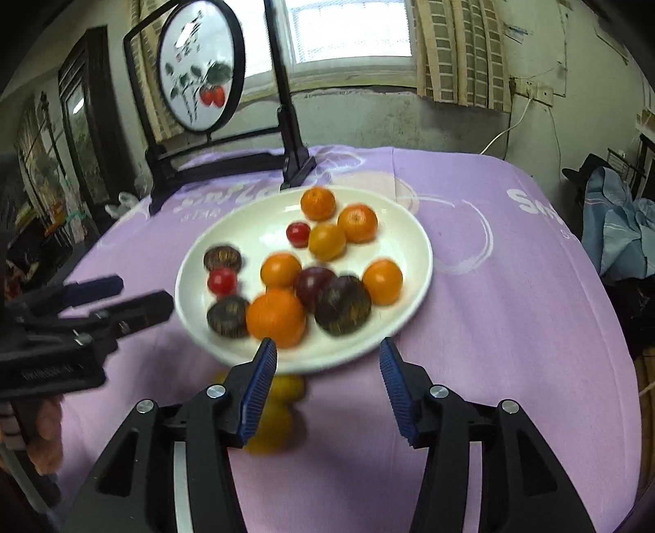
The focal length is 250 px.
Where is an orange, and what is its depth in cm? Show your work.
Pixel: (358, 221)
Edges: (348, 205), (369, 241)
Size in pixels = √((369 − 348)² + (241 − 205)²) = 42 px
Physical size ≈ 4.5 cm
Distance from the camera = focal length × physical size / size in pixels = 250 × 4.5 / 42 = 26.8 cm
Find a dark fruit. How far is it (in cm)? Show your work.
Pixel: (342, 311)
Edges: (318, 323), (365, 289)
Size in pixels = √((365 − 318)² + (323 − 289)²) = 58 px
Physical size ≈ 4.3 cm
Distance from the camera = focal length × physical size / size in pixels = 250 × 4.3 / 58 = 18.5 cm
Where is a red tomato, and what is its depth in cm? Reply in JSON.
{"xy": [221, 282], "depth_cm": 22.1}
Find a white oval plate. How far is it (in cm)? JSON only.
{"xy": [256, 228], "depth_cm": 31.3}
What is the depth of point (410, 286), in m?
0.204
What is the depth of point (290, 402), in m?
0.158
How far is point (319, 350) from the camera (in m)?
0.186
